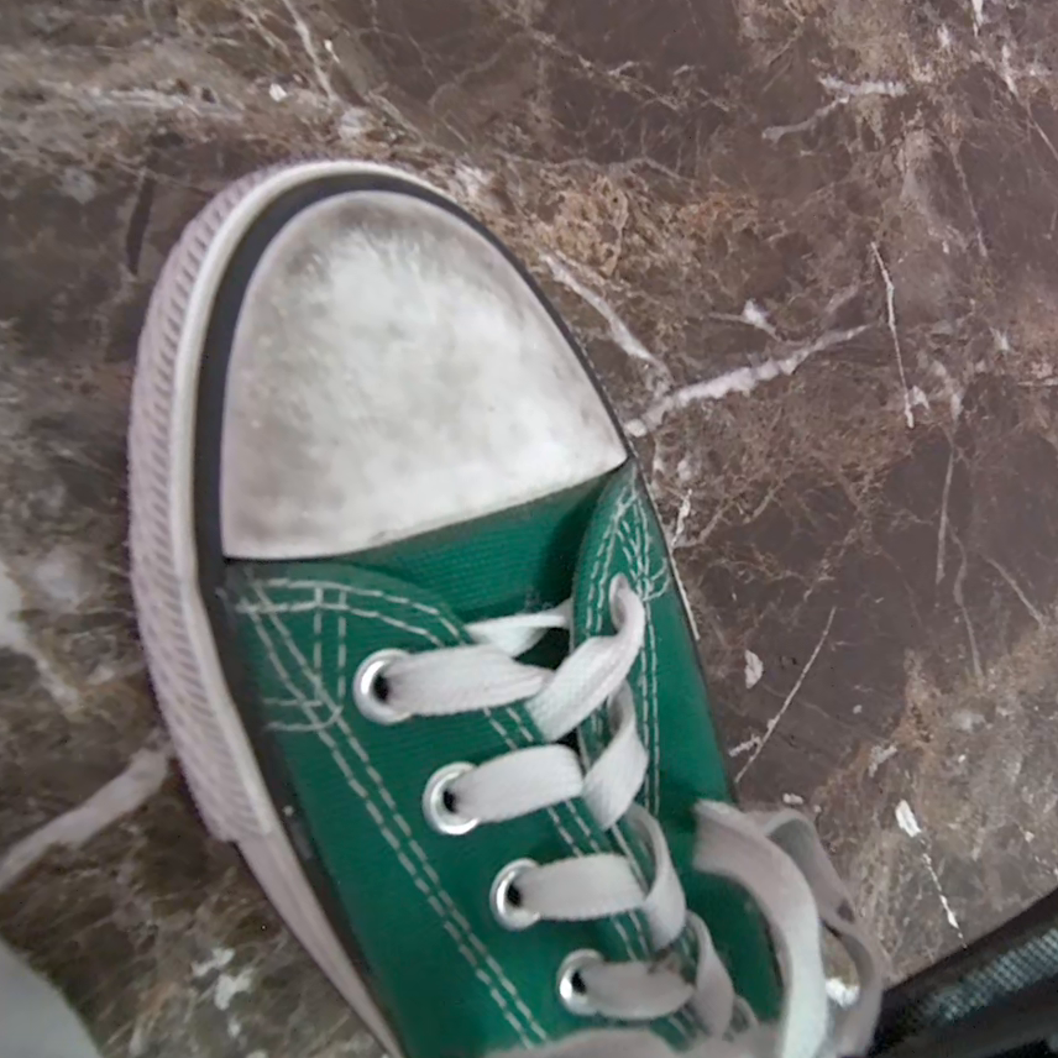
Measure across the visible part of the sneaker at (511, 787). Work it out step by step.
True size ≈ 8.0 cm
Edge pixels: (274, 903), (705, 694)
Size in pixels = √((705 - 274)² + (903 - 694)²) = 479 px
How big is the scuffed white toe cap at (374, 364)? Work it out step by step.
True size ≈ 5.4 cm
Edge pixels: (223, 407), (552, 315)
Size in pixels = √((552 - 223)² + (407 - 315)²) = 342 px
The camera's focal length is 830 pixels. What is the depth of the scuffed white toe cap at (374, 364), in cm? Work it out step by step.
Depth = focal length · true size / size in pixels = 830 · 5.4 / 342 = 13.1 cm
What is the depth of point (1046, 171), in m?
0.34
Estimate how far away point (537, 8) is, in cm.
19.6
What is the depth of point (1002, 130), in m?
0.32
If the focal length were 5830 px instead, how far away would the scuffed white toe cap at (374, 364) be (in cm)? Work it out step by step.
Depth = focal length · true size / size in pixels = 5830 · 5.4 / 342 = 92.1 cm
